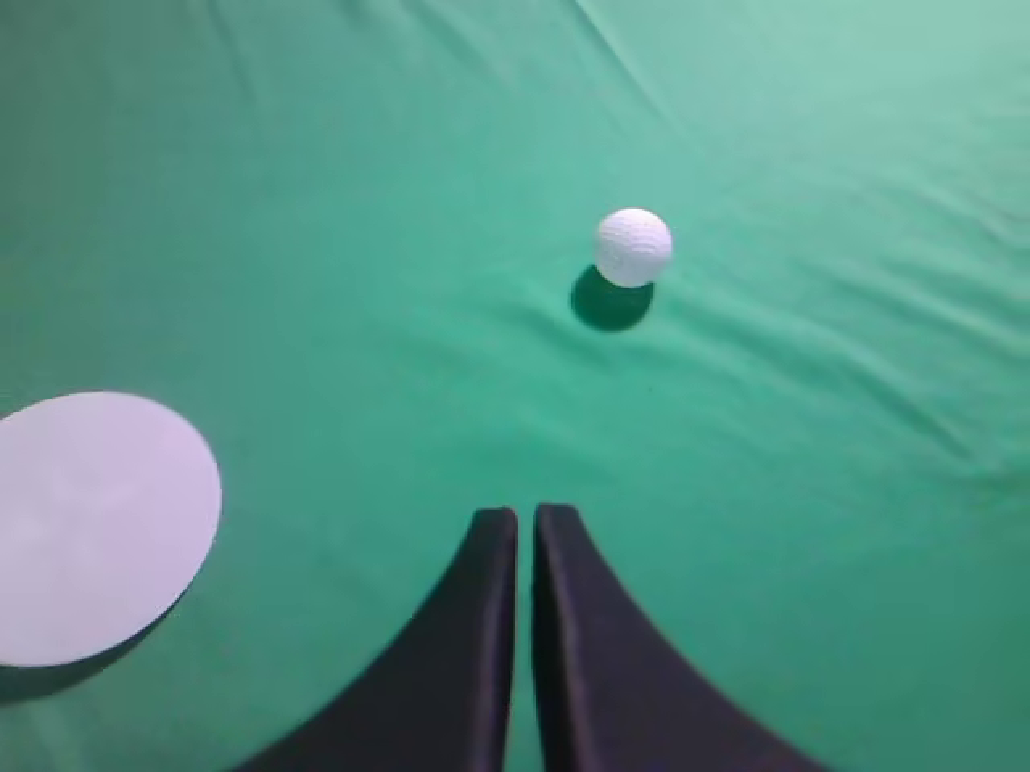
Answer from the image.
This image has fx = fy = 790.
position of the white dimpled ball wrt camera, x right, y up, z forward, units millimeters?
[55, 59, 374]
